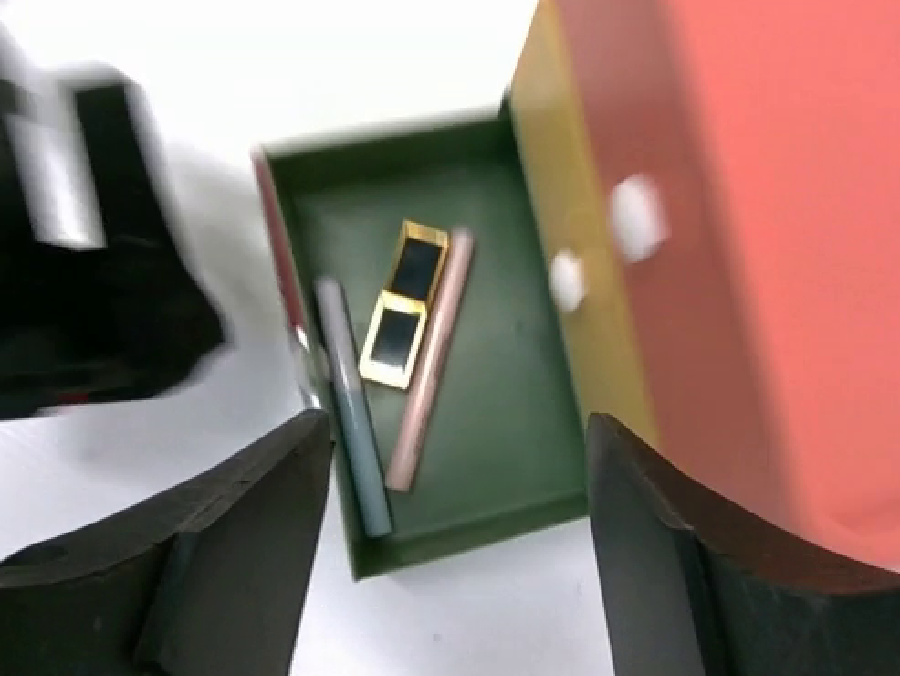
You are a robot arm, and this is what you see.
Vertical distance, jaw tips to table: 21.0 cm
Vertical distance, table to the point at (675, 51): 21.6 cm
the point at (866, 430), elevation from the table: 21.9 cm
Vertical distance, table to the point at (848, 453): 21.9 cm
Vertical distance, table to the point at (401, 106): 0.0 cm
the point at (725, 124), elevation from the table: 21.9 cm
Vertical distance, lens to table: 36.0 cm
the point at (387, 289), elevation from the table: 1.8 cm
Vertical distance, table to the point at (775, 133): 21.9 cm
